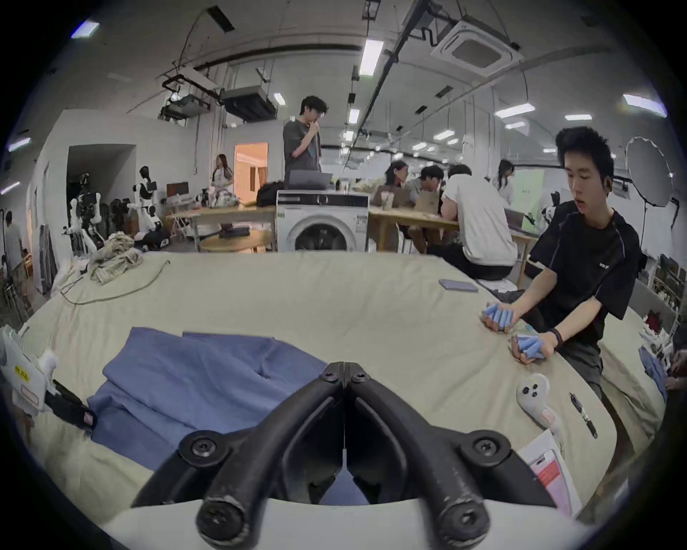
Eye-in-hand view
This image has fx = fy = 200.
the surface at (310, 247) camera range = 136 centimeters
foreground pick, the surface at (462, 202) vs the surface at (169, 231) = the surface at (462, 202)
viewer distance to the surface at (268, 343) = 35 centimeters
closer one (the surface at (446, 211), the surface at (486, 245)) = the surface at (486, 245)
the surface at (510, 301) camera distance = 59 centimeters
